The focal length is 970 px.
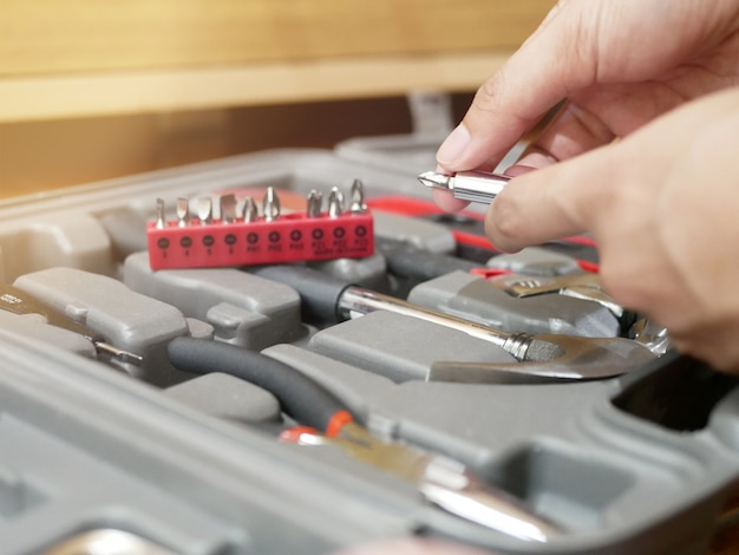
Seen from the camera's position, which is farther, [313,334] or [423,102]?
[423,102]

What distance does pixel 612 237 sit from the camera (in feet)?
1.27

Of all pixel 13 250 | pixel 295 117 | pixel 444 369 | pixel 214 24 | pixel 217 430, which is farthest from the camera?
pixel 295 117

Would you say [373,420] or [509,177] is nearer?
[373,420]

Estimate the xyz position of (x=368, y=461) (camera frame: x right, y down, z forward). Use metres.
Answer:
(0.00, 0.07, 0.36)

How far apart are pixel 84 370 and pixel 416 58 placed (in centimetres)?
77

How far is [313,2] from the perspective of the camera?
1.02m

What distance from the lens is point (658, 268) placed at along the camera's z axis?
0.37 meters

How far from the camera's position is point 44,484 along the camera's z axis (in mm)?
366

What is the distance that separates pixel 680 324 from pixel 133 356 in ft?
0.85

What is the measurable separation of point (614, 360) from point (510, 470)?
0.10 metres

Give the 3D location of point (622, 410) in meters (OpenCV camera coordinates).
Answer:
(0.11, 0.06, 0.42)

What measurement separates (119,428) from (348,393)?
3.9 inches

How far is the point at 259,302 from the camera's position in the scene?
54cm

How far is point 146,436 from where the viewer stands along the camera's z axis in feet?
1.21

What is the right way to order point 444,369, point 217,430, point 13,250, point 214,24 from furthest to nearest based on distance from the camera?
point 214,24, point 13,250, point 444,369, point 217,430

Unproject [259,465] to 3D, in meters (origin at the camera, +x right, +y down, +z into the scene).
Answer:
(-0.04, 0.07, 0.34)

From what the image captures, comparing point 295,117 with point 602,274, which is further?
point 295,117

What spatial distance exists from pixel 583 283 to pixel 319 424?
0.72 ft

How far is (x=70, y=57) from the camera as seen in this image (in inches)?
34.6

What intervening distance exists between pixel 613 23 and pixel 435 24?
0.60 meters

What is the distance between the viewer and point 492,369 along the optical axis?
44 centimetres

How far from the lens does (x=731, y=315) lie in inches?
14.2
